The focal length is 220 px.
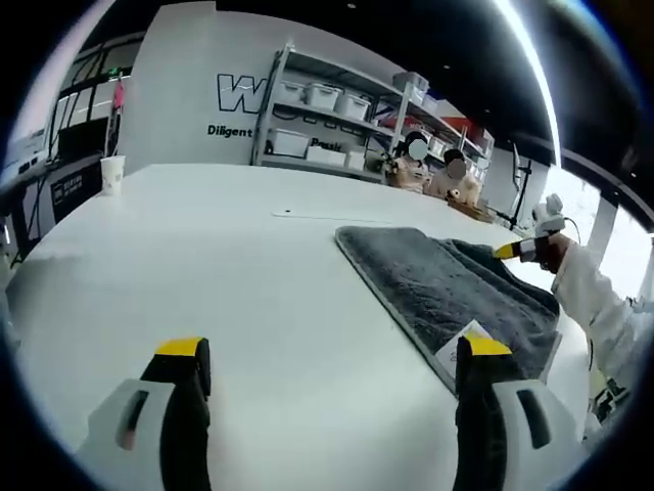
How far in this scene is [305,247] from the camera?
28.4 cm

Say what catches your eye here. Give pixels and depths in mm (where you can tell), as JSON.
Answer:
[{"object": "white table", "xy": [203, 265], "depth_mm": 195}, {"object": "paper cup", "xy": [111, 173]}, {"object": "white label", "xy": [450, 356], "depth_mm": 145}, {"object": "dark grey folded towel", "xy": [450, 286], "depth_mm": 240}]

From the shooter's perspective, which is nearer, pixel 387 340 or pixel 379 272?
pixel 387 340

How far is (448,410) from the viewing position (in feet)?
0.337

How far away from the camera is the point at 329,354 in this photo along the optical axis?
14.2 cm

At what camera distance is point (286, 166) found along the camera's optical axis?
7.992 ft

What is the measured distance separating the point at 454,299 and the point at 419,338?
84mm

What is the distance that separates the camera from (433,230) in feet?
1.772

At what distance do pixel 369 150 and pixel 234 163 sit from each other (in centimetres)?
184.5

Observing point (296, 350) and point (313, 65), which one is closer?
point (296, 350)

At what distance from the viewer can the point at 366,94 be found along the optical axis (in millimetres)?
2492

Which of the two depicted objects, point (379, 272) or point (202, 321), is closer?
point (202, 321)

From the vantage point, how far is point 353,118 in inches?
78.10

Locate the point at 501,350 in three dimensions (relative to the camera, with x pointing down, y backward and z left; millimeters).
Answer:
(53, -74, -86)

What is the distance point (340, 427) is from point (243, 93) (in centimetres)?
273.5

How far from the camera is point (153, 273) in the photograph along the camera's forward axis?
157 millimetres

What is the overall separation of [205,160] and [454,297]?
2631mm

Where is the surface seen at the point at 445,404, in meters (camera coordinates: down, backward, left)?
(0.114, -0.108, -0.082)
